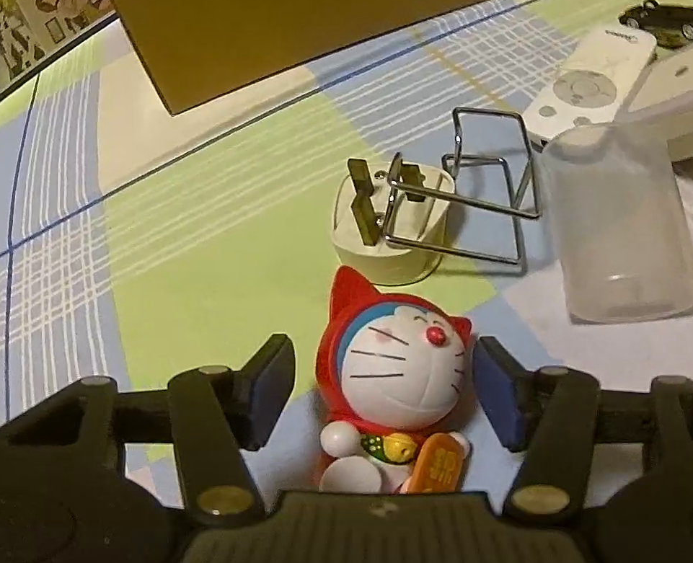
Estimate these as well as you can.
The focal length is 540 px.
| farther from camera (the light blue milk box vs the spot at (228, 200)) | Not visible. |
| more distant of the spot at (9, 152) / the white plug | The spot at (9, 152). |
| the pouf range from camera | Can't see any pouf. |
